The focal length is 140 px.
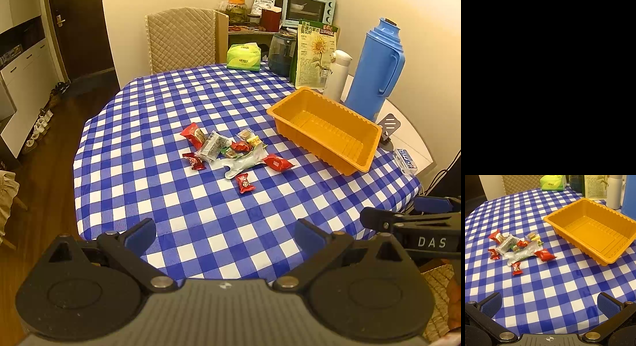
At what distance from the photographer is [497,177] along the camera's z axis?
136.7 cm

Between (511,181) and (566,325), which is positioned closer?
(566,325)

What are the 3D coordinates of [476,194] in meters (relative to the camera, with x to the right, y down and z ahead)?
(-1.728, -1.545, 2.849)

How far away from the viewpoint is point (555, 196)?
73.1 cm

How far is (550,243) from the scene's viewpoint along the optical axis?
1.606 feet

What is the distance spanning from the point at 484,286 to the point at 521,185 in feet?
3.90

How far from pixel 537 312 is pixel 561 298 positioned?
2.78 inches

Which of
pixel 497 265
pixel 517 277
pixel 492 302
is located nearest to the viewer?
pixel 492 302

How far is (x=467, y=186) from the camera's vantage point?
265.7 centimetres

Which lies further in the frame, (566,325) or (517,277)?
(517,277)

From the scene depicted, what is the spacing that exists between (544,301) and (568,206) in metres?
0.36

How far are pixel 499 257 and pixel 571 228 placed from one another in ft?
0.92

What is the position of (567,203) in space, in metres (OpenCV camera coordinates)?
(0.081, -0.271, 0.661)

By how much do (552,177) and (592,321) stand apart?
0.75 m

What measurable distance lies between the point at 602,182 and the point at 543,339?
29.57 inches

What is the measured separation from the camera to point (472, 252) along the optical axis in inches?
20.22

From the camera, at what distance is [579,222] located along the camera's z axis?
21.62 inches

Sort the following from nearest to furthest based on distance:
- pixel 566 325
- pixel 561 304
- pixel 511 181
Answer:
pixel 566 325
pixel 561 304
pixel 511 181

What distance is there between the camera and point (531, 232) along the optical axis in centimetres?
54.2

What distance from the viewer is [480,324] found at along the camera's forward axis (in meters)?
0.06

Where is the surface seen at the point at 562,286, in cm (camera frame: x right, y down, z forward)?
(3.2, 6.7, 38.1)

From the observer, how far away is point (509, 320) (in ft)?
1.09

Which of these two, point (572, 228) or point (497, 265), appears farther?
point (572, 228)
